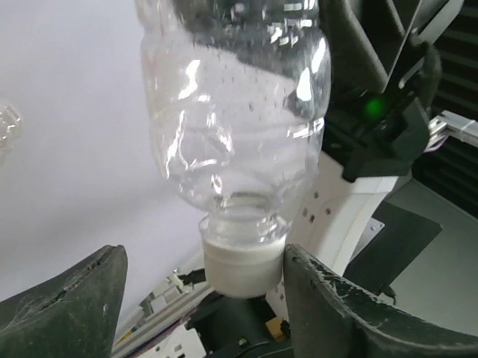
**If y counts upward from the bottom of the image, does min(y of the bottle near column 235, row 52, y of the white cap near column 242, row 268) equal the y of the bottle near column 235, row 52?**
No.

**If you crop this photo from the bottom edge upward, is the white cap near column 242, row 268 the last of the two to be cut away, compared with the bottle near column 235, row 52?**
No.

